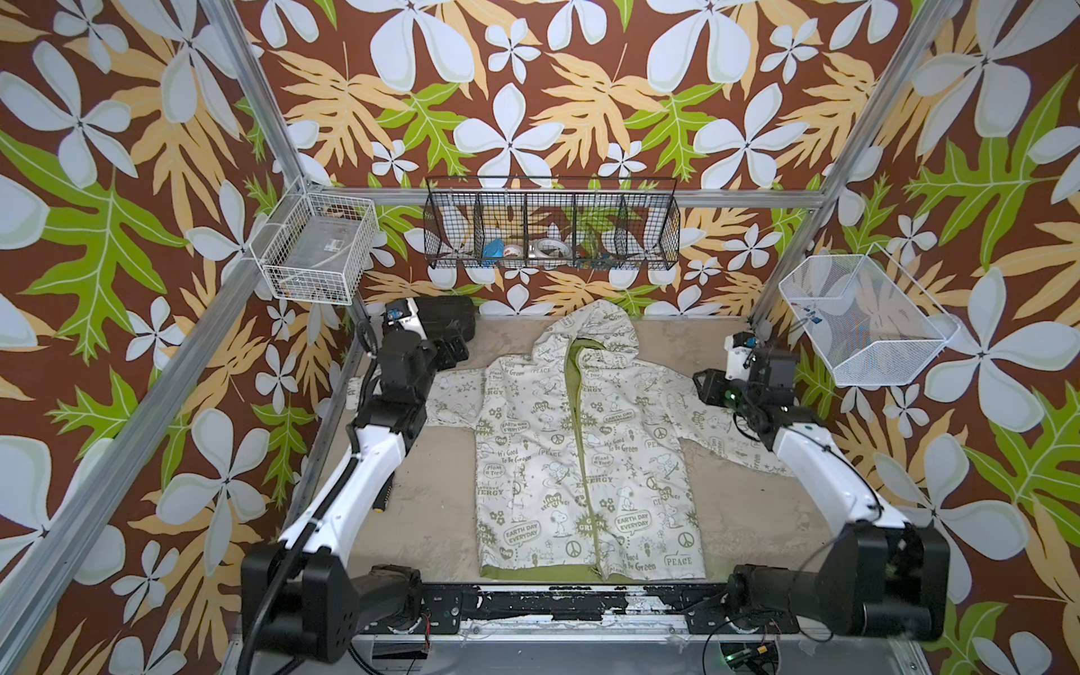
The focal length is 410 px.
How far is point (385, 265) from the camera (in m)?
1.12
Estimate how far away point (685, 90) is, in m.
0.80
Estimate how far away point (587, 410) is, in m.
1.03
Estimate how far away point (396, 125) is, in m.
0.84
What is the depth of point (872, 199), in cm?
83.9
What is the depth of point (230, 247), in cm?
73.9
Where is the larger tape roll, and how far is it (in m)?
(561, 248), 0.993 m
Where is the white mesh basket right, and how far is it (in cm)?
(872, 324), 83.0 cm
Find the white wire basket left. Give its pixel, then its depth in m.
(319, 248), 0.873 m
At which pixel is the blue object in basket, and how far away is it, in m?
(496, 248), 0.944 m
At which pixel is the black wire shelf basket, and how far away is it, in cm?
(492, 221), 97.7 cm
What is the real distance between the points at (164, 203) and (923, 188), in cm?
123.7
